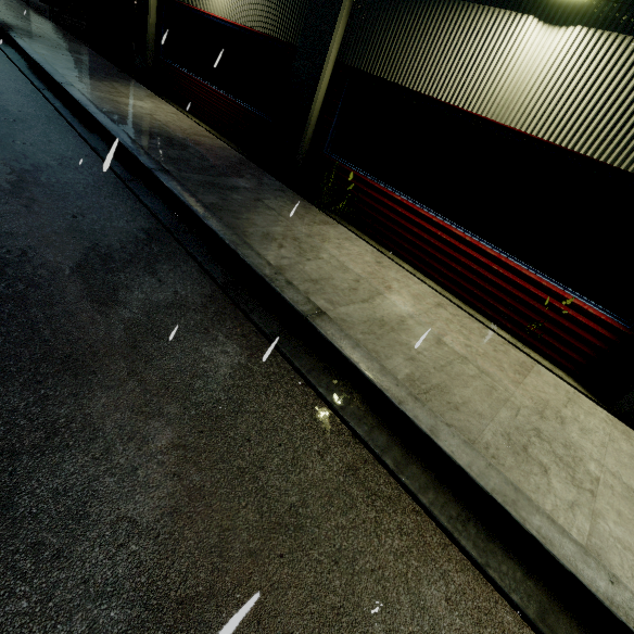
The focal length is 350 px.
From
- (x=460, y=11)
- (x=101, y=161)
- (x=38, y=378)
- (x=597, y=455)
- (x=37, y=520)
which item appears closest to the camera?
(x=37, y=520)

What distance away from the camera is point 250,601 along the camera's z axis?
72cm

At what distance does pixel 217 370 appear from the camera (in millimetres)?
3233

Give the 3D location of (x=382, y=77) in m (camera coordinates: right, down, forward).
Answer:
(1.18, -4.31, 6.20)

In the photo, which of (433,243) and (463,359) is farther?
(433,243)

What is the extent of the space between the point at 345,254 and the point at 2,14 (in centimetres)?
1764

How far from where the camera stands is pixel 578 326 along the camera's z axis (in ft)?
16.6

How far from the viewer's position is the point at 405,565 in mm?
2464

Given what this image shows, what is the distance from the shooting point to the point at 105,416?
99.7 inches

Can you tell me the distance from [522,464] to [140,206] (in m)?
5.82

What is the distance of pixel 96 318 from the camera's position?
10.5 ft

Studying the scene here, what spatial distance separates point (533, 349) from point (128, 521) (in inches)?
225

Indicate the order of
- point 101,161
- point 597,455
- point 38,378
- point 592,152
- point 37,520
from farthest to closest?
point 101,161, point 592,152, point 597,455, point 38,378, point 37,520

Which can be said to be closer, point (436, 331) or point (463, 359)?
point (463, 359)

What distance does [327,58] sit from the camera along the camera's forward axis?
665 cm

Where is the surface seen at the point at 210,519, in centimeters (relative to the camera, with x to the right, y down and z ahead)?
(-69, 131, 225)

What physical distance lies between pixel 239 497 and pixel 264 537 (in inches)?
12.0

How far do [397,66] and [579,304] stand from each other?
4.85 m

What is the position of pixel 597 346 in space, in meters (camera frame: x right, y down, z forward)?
(3.92, 0.41, 4.96)

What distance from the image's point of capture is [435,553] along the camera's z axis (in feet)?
8.56

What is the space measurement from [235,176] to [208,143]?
2.03m

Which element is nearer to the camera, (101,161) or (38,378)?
(38,378)

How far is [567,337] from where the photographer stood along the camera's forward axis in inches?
204
